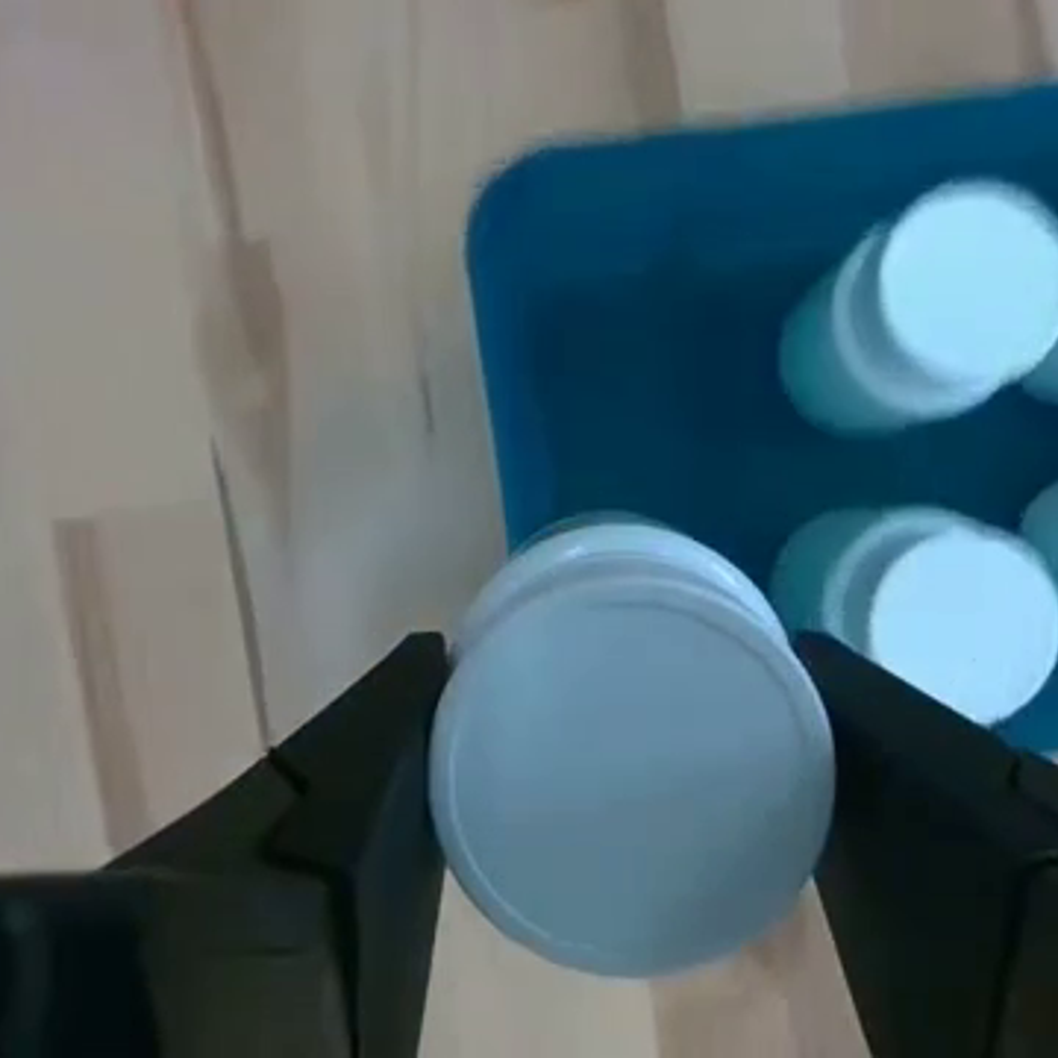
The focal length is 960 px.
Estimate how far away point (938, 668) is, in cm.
17.6
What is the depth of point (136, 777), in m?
0.249
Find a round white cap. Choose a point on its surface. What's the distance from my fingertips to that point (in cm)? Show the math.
Where the fingertips would meet: pixel (641, 684), depth: about 10.9 cm
Round white cap: pixel (633, 739), depth: about 8.2 cm
Ahead = object depth - fingertip depth = 8.2 - 10.9 = -2.7 cm
Right of the fingertips: about -0.3 cm
Down from the fingertips: about 0.0 cm
Straight-line distance = sqrt(ahead^2 + right^2 + down^2) = sqrt((-2.7)^2 + (-0.3)^2 + 0.0^2) = 2.7 cm
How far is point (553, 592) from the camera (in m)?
0.083
